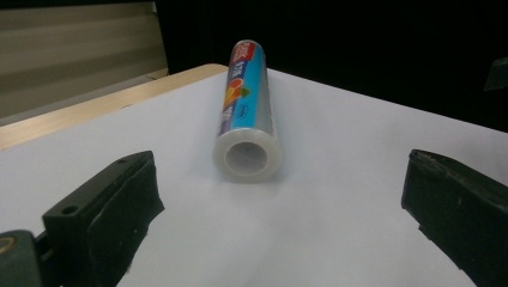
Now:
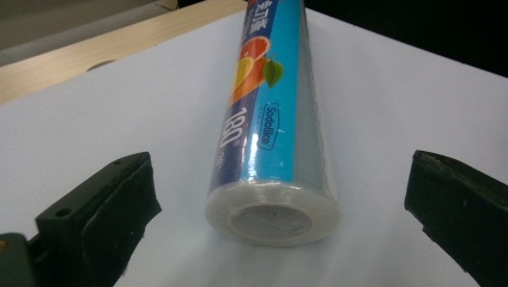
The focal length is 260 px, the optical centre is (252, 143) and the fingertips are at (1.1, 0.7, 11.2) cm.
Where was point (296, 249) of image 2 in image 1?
[264, 184]
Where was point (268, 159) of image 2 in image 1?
[243, 121]
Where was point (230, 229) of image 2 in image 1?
[225, 166]
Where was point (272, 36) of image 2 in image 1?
[244, 77]
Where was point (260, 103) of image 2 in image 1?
[238, 104]
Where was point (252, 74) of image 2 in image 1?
[233, 94]
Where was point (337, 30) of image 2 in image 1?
[290, 80]
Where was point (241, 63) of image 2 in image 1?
[227, 92]
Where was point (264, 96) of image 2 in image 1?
[240, 101]
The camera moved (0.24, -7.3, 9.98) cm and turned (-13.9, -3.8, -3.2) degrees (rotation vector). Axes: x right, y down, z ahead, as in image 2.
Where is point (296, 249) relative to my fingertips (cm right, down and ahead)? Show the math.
Match in image 1: (264, 184)
Lens distortion: small
With the camera's turn undone = (264, 184) rotated by (13.9, 3.8, 3.2) degrees = (281, 122)
Disparity in y = 122 - 249 = -127 px
Pixels from centre = 122 - 143 = -21 px
Depth = (focal length · move down - pixels from centre · move ahead) / disparity = (260 · (-7.3) - (-21) · 9.98) / (-127) = (-1898 - (-209.58)) / (-127) = -1688.42 / (-127) = 13.3 cm
Right of the camera = (x - centre x) · depth / focal length = (296 - 252) · 13.3 / 260 = 2.3 cm
Down from the camera = (y - centre y) · depth / focal length = (249 - 143) · 13.3 / 260 = 5.4 cm
From the fingertips = (right, down, depth) - fingertips = (2.3, 5.4, 13.3) - (1.1, 0.7, 11.2) = (1.2, 4.7, 2.1) cm
Between the fingers? no
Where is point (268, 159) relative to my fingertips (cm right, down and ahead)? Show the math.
Match in image 1: (243, 121)
Lens distortion: small
With the camera's turn undone = (243, 121) rotated by (13.9, 3.8, 3.2) degrees = (263, 55)
Disparity in y = 55 - 159 = -104 px
Pixels from centre = 55 - 143 = -88 px
Depth = (focal length · move down - pixels from centre · move ahead) / disparity = (260 · (-7.3) - (-88) · 9.98) / (-104) = (-1898 - (-878.24)) / (-104) = -1019.76 / (-104) = 9.8 cm
Right of the camera = (x - centre x) · depth / focal length = (268 - 252) · 9.8 / 260 = 0.6 cm
Down from the camera = (y - centre y) · depth / focal length = (159 - 143) · 9.8 / 260 = 0.6 cm
From the fingertips = (right, down, depth) - fingertips = (0.6, 0.6, 9.8) - (1.1, 0.7, 11.2) = (-0.5, -0.1, -1.4) cm
Between the fingers? yes
